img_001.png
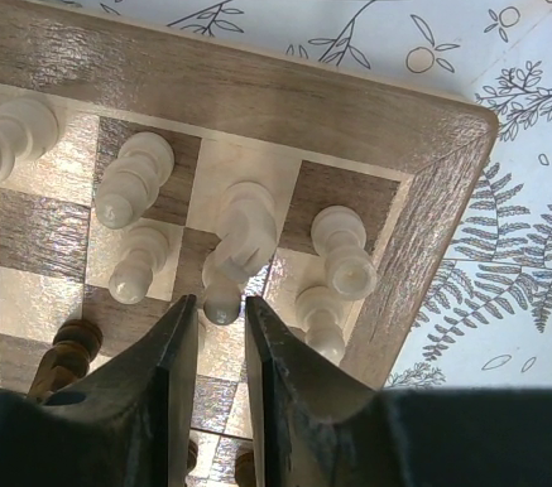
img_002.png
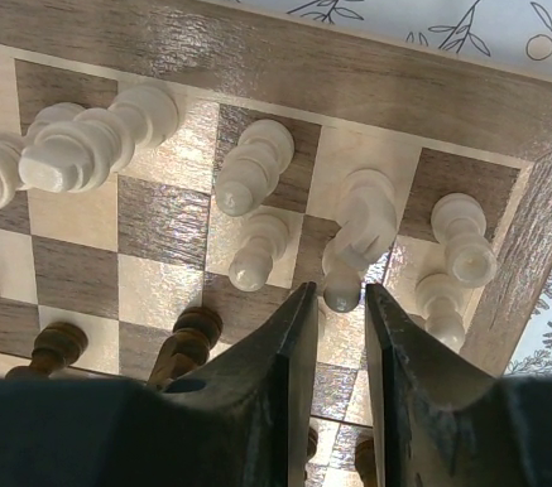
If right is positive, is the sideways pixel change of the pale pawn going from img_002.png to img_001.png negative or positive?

negative

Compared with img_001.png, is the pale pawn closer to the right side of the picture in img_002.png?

yes

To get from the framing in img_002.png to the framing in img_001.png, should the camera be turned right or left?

right

